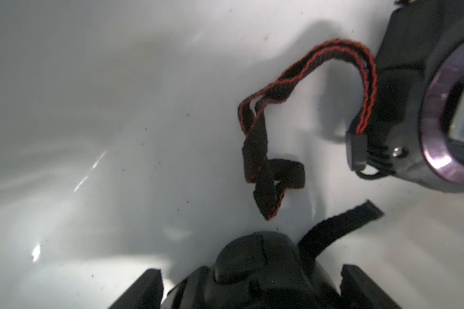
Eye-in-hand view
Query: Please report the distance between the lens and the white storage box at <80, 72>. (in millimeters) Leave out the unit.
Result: 86
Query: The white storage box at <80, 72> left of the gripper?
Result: yes
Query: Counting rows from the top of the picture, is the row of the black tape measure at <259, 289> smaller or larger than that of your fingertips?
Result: larger
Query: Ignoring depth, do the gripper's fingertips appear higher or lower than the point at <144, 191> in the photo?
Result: lower
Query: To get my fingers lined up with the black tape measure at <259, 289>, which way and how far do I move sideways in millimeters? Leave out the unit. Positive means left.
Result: -3
